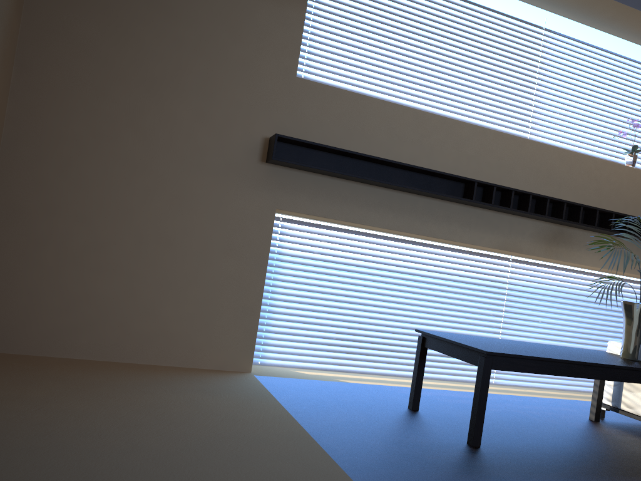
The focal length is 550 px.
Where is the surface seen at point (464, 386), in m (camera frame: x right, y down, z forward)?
(1.44, 1.31, 5.53)

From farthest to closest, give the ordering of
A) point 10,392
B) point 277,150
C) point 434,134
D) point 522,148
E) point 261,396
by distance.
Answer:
point 522,148, point 434,134, point 277,150, point 261,396, point 10,392

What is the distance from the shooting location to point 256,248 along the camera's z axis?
4.66 metres

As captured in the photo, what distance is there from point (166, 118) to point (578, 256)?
4304 mm

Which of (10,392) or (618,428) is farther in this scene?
(618,428)

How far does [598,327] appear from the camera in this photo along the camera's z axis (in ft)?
21.0

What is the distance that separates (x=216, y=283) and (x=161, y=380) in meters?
0.94

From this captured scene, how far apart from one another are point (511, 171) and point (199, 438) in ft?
13.2

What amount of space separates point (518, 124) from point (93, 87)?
165 inches

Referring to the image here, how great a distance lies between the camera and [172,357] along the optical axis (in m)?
4.45

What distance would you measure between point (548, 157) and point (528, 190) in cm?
41

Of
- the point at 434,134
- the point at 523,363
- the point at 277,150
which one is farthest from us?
the point at 434,134

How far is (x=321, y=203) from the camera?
483 cm

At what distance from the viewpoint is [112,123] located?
4.25 meters

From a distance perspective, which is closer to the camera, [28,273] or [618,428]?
[28,273]

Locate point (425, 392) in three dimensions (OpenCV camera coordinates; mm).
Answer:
(935, 1223, 4946)

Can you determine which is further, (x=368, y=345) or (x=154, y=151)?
(x=368, y=345)

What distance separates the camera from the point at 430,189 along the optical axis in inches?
203

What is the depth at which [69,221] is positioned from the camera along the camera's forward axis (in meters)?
4.17

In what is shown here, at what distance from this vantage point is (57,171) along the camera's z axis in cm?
413

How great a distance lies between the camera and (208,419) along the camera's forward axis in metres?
3.20

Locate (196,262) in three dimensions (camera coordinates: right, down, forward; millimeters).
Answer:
(-1001, 56, 4494)

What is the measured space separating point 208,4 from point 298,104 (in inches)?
41.8
